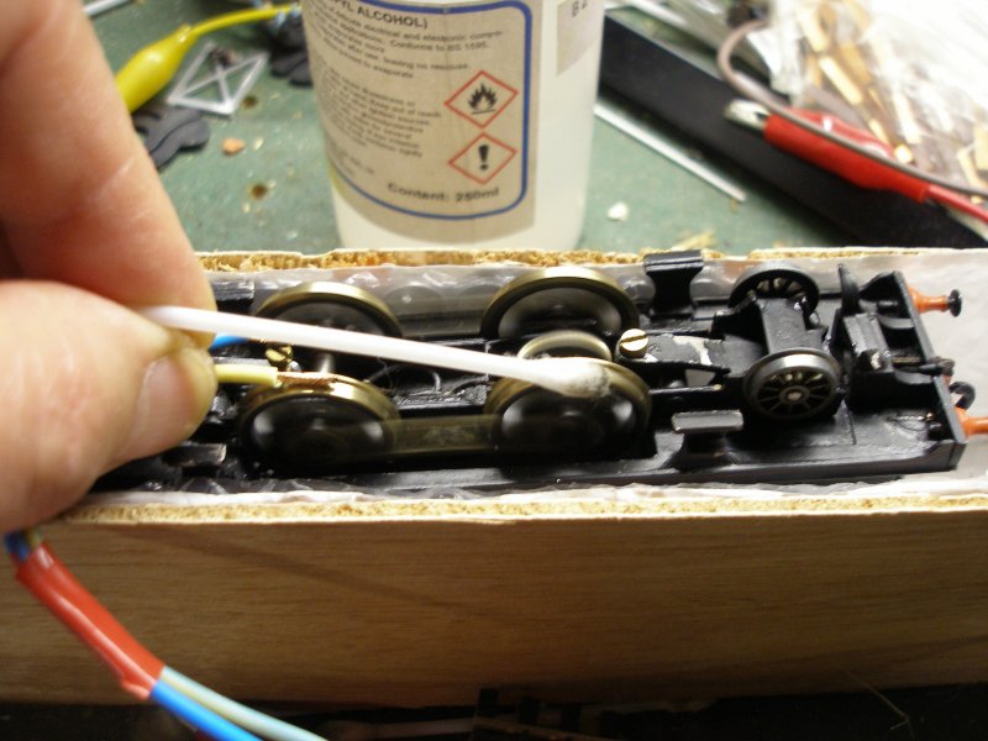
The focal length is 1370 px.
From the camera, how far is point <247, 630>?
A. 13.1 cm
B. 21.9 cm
B
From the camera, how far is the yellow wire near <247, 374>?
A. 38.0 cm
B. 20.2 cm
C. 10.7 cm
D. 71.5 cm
B
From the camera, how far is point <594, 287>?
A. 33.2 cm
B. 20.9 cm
B
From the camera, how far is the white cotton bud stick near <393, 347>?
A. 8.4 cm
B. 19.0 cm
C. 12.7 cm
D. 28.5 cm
B
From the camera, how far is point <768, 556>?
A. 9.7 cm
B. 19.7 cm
B
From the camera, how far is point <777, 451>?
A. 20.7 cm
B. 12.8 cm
A
